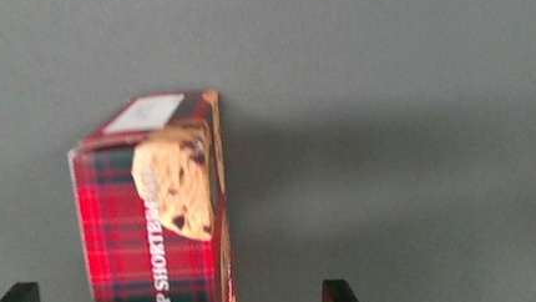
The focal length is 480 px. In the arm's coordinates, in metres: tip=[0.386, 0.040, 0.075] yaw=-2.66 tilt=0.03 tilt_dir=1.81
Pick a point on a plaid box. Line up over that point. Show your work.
Plaid box: at (166, 258)
Where the gripper would land: (177, 282)
Offset right in the picture ≈ -0.001 m
Offset up in the picture ≈ 0.015 m
Picture right, in the arm's axes = (cos(yaw), sin(yaw)) = (cos(-2.66), sin(-2.66)) = (-0.886, -0.463)
Picture up, in the arm's axes = (-sin(yaw), cos(yaw)) = (0.463, -0.886)
Move = offset right · picture right + offset up · picture up = -0.001 · (-0.886, -0.463) + 0.015 · (0.463, -0.886) = (0.008, -0.013) m
New position = tip + move = (0.386, 0.040) + (0.008, -0.013) = (0.394, 0.027) m
Length of the move = √(0.008² + (-0.013)²) = 0.015 m
Lined up already (within 0.02 m)? 0.015 < 0.02, so yes
